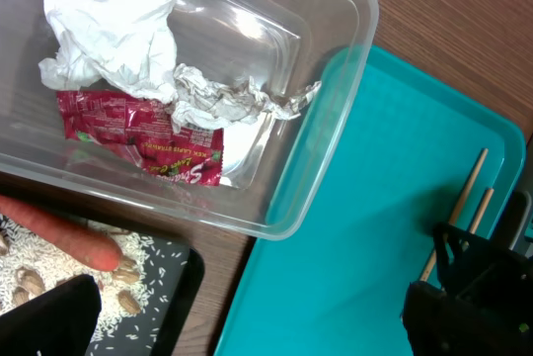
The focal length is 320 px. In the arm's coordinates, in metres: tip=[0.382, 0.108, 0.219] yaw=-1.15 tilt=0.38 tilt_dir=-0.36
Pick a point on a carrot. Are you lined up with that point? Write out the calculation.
Carrot: at (95, 250)
Spot straight below the gripper: (192, 179)
Error right in the picture ≈ -0.081 m
Error up in the picture ≈ -0.061 m
Picture right, in the arm's axes = (cos(yaw), sin(yaw)) = (cos(-1.15), sin(-1.15)) = (0.408, -0.913)
Picture up, in the arm's axes = (-sin(yaw), cos(yaw)) = (0.913, 0.408)
Move = error right × picture right + error up × picture up = -0.081 × (0.408, -0.913) + (-0.061) × (0.913, 0.408) = (-0.089, 0.049) m
New position = tip + move = (0.382, 0.108) + (-0.089, 0.049) = (0.293, 0.157) m
Distance to move = √((-0.089)² + 0.049²) = 0.102 m
Lined up (within 0.02 m)? 0.102 ≥ 0.02, so no
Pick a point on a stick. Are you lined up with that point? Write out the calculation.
Stick: at (467, 188)
Spot straight below the gripper: (192, 179)
Error right in the picture ≈ 0.344 m
Error up in the picture ≈ -0.032 m
Picture right, in the arm's axes = (cos(yaw), sin(yaw)) = (cos(-1.15), sin(-1.15)) = (0.408, -0.913)
Picture up, in the arm's axes = (-sin(yaw), cos(yaw)) = (0.913, 0.408)
Move = error right × picture right + error up × picture up = 0.344 × (0.408, -0.913) + (-0.032) × (0.913, 0.408) = (0.111, -0.327) m
New position = tip + move = (0.382, 0.108) + (0.111, -0.327) = (0.493, -0.219) m
Distance to move = √(0.111² + (-0.327)²) = 0.345 m
Lined up (within 0.02 m)? 0.345 ≥ 0.02, so no
